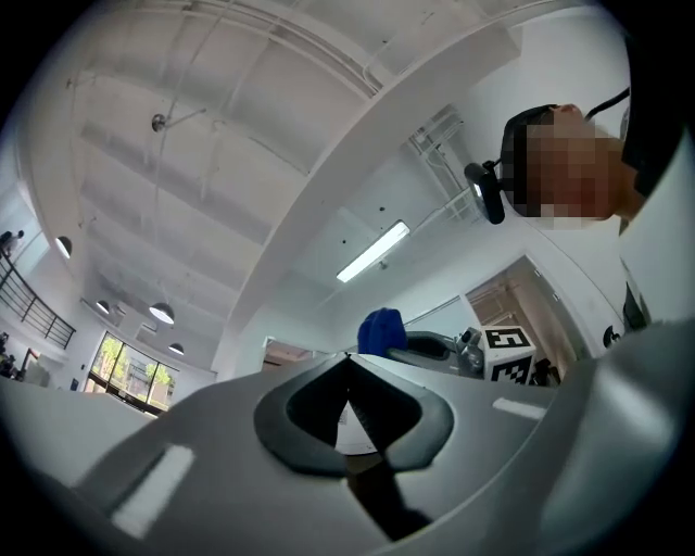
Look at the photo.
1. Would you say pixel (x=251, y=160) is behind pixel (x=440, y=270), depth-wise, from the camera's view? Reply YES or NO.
NO
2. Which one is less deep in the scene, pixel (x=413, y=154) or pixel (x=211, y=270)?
pixel (x=413, y=154)
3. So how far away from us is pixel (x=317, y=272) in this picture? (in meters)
3.45
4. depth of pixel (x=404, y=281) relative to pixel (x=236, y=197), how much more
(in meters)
0.73
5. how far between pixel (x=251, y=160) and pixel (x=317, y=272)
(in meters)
2.35
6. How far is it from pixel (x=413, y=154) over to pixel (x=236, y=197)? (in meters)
2.66
